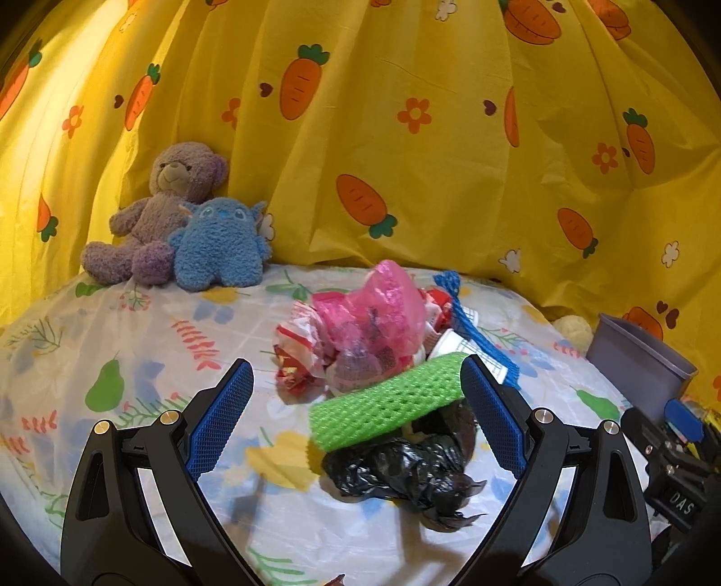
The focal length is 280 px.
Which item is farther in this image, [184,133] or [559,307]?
[559,307]

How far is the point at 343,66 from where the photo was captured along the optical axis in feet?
1.220

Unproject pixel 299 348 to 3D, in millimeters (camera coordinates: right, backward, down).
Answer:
(-52, -243, 56)

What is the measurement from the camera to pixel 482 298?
0.502m

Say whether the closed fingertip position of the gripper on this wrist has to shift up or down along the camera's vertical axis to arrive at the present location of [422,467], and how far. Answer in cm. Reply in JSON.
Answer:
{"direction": "down", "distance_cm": 8.1}

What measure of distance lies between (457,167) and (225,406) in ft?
1.754

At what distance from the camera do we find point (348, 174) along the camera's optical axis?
544 millimetres

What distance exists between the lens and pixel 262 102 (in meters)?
0.434

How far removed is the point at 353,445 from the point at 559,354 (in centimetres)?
38.0

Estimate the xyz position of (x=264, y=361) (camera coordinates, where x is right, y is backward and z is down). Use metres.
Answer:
(-0.105, -0.291, 0.084)

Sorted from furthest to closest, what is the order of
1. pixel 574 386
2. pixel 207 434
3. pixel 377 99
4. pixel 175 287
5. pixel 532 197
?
pixel 532 197
pixel 377 99
pixel 175 287
pixel 574 386
pixel 207 434

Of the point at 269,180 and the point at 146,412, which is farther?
the point at 269,180

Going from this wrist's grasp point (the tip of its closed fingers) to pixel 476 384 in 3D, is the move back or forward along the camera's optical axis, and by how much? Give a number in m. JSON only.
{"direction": "back", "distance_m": 0.036}

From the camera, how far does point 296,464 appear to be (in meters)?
0.177

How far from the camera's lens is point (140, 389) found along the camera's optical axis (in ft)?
0.659

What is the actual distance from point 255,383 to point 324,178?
0.380m

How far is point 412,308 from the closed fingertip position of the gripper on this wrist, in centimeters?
6.6

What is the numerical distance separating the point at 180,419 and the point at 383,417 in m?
0.122

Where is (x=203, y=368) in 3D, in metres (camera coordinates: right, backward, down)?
(-0.169, -0.258, 0.090)

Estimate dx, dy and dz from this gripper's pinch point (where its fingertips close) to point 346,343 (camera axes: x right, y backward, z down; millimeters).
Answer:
(-7, -56, 4)

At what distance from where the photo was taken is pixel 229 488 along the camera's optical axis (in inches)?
5.60

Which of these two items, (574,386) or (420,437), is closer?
(420,437)

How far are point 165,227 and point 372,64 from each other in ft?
1.853

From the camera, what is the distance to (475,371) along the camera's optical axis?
97mm

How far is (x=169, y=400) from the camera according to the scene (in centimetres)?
20.3

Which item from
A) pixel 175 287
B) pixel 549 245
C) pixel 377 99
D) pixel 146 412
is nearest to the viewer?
pixel 146 412

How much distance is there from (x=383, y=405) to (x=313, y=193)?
0.405 metres
